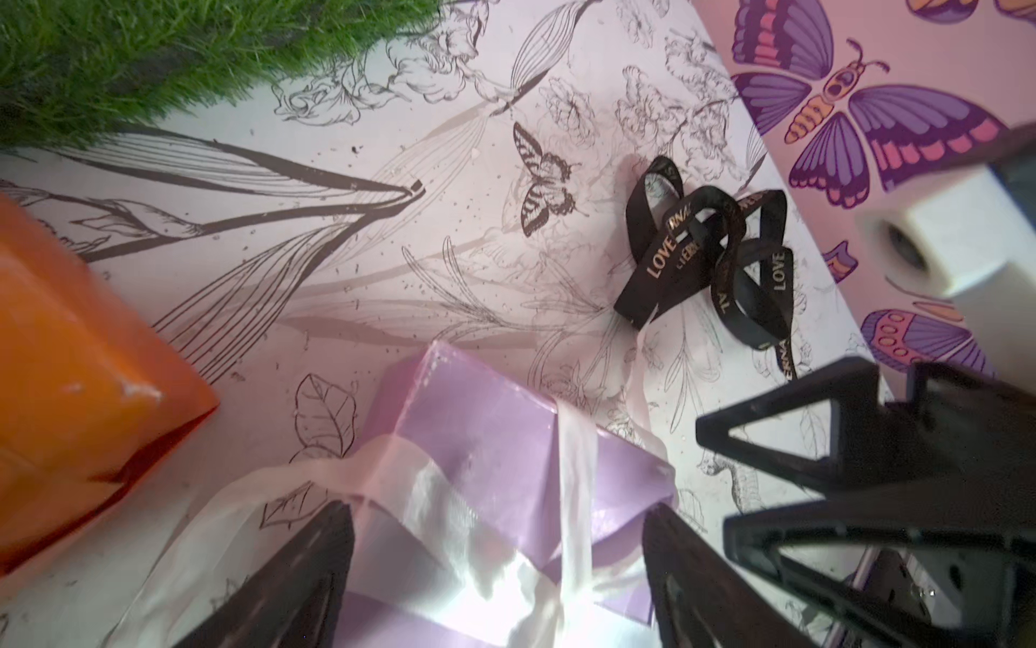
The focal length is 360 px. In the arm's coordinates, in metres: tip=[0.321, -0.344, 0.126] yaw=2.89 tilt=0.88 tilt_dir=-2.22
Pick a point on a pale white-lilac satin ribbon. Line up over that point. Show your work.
Pale white-lilac satin ribbon: pixel (544, 615)
Going straight down, the gripper lands at: (460, 506)
Offset right in the picture ≈ 0.033 m
Offset up in the picture ≈ -0.035 m
Picture right, in the arm's axes = (cos(yaw), sin(yaw)) = (cos(2.89), sin(2.89)) = (-0.969, 0.249)
Picture up, in the arm's axes = (-sin(yaw), cos(yaw)) = (-0.249, -0.969)
Move = offset right × picture right + offset up × picture up = 0.033 × (-0.969, 0.249) + (-0.035) × (-0.249, -0.969) = (-0.023, 0.042) m
Target = tip + move = (0.321, -0.344) + (-0.023, 0.042) = (0.298, -0.302) m
Distance to move = √((-0.023)² + 0.042²) = 0.048 m
Lined up to begin with (within 0.02 m)? 0.048 ≥ 0.02, so no
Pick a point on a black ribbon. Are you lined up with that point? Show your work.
Black ribbon: pixel (703, 260)
Going straight down, the gripper lands at: (460, 506)
Offset right in the picture ≈ 0.263 m
Offset up in the picture ≈ 0.174 m
Picture right, in the arm's axes = (cos(yaw), sin(yaw)) = (cos(2.89), sin(2.89)) = (-0.969, 0.249)
Picture up, in the arm's axes = (-sin(yaw), cos(yaw)) = (-0.249, -0.969)
Move = offset right × picture right + offset up × picture up = 0.263 × (-0.969, 0.249) + 0.174 × (-0.249, -0.969) = (-0.298, -0.103) m
Target = tip + move = (0.321, -0.344) + (-0.298, -0.103) = (0.023, -0.447) m
Distance to move = √((-0.298)² + (-0.103)²) = 0.315 m
Lined up (within 0.02 m)? 0.315 ≥ 0.02, so no
